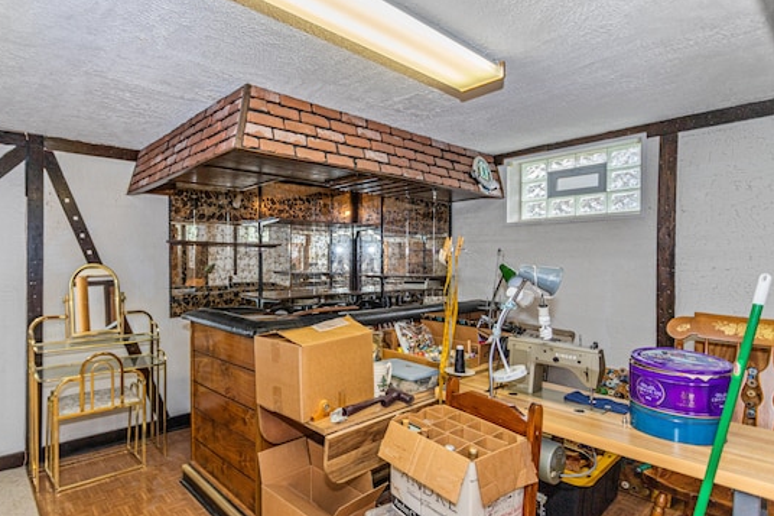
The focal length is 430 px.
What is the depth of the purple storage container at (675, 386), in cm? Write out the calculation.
Opposite edges: (628, 370), (728, 390)
Real size ≈ 37.4 cm
Apparent size = √((728 - 628)² + (390 - 370)²) = 102 px
Depth = focal length · real size / apparent size = 430 · 37.4 / 102 = 157.7 cm
